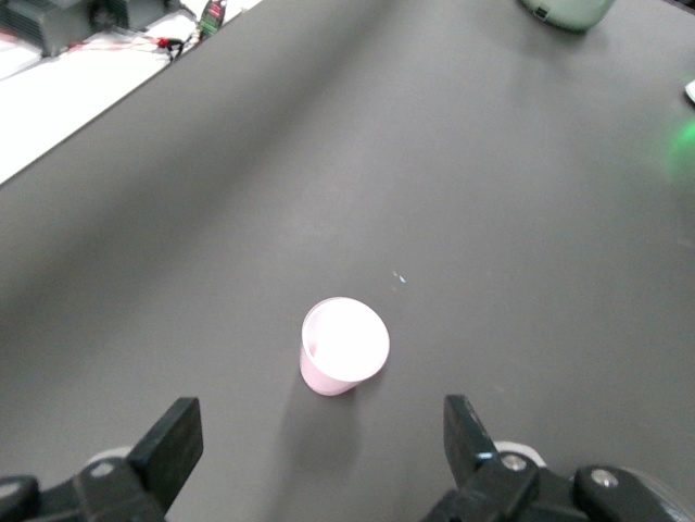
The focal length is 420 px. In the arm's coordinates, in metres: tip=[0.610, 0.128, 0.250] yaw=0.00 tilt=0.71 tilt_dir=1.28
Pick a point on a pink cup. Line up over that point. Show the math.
Pink cup: pixel (345, 343)
Where the gripper would land: (274, 490)
Offset right in the image ≈ 0.056 m
Offset up in the image ≈ 0.128 m
Image right, in the arm's axes = (cos(yaw), sin(yaw)) = (cos(0.00), sin(0.00)) = (1.000, 0.000)
Image up, in the arm's axes = (-sin(yaw), cos(yaw)) = (0.000, 1.000)
Move = offset right × image right + offset up × image up = 0.056 × (1.000, 0.000) + 0.128 × (0.000, 1.000) = (0.056, 0.128) m
Target = tip + move = (0.610, 0.128) + (0.056, 0.128) = (0.666, 0.256) m
Length of the move = √(0.056² + 0.128²) = 0.140 m
Lined up before moving (within 0.02 m)? 0.140 ≥ 0.02, so no
